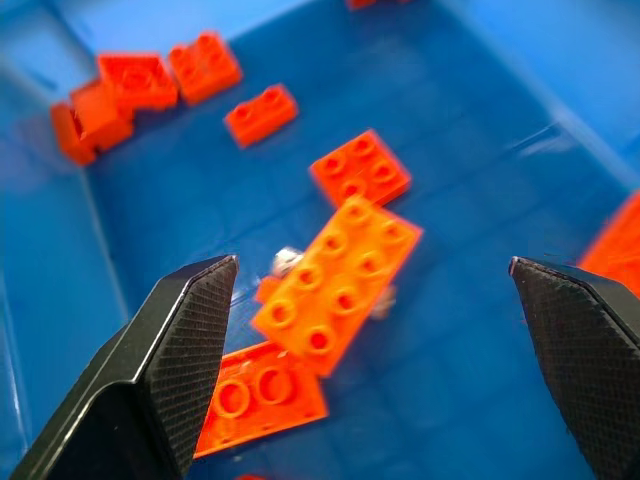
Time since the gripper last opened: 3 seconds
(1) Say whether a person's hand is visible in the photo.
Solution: No, there is no hand in view.
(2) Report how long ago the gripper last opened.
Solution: 3 seconds
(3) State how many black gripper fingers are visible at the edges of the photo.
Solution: Two
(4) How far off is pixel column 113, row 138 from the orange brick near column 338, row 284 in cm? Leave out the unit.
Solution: 15.2
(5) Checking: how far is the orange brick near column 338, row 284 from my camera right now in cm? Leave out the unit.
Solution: 14.5
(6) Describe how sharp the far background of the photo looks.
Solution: The far background looks soft and somewhat blurry.
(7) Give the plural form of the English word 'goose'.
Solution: Geese
